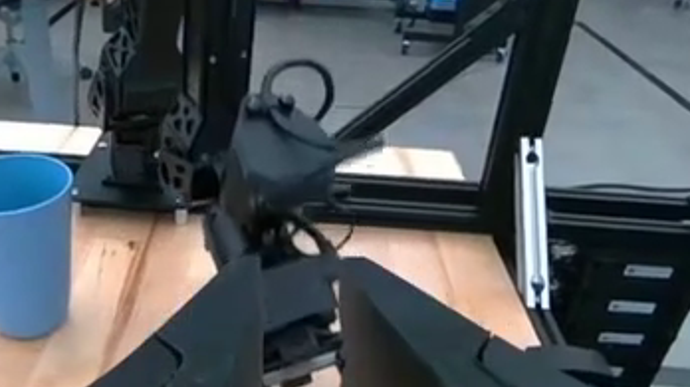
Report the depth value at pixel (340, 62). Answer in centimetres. 357.9 centimetres
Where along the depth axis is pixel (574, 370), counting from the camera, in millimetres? 501 millimetres
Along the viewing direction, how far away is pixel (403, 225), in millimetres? 655 millimetres
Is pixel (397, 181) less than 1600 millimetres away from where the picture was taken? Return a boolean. True
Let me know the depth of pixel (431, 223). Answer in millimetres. 657 millimetres
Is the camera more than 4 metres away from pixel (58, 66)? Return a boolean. False
